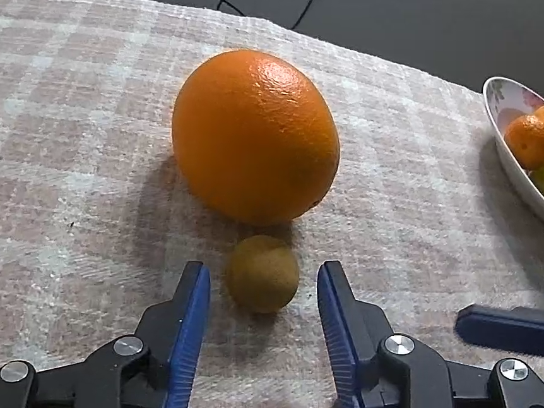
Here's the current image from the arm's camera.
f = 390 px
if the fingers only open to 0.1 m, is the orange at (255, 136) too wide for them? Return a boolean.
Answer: false
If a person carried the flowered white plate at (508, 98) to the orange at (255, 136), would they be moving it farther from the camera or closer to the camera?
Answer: closer
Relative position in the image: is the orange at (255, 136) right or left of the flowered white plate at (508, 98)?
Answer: left
